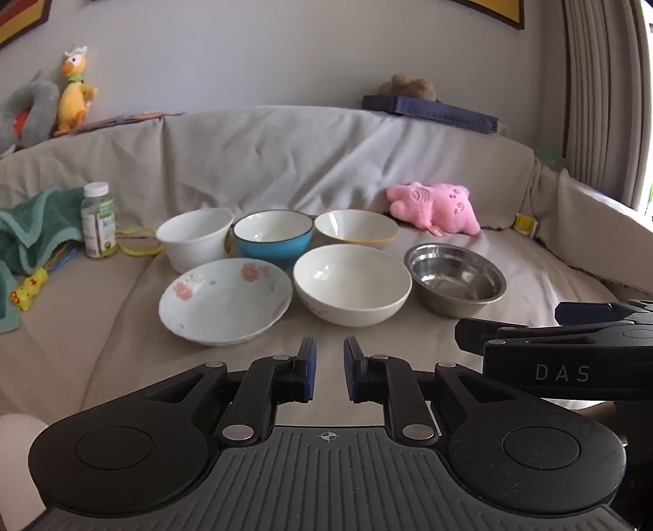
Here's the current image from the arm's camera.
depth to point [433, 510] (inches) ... 1.5
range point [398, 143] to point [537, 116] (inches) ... 33.1
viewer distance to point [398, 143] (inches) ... 28.3
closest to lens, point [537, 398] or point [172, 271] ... point [537, 398]
